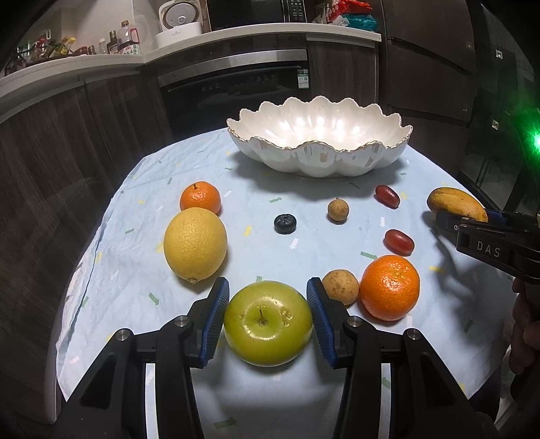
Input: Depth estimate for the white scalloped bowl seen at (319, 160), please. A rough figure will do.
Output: 20 centimetres
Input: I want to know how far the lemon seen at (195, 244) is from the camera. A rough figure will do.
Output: 14 centimetres
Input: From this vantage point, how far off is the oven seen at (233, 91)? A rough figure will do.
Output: 66 centimetres
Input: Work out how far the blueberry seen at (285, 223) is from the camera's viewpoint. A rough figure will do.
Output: 19 centimetres
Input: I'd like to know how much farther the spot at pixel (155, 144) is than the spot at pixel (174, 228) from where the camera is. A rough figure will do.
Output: 52 centimetres
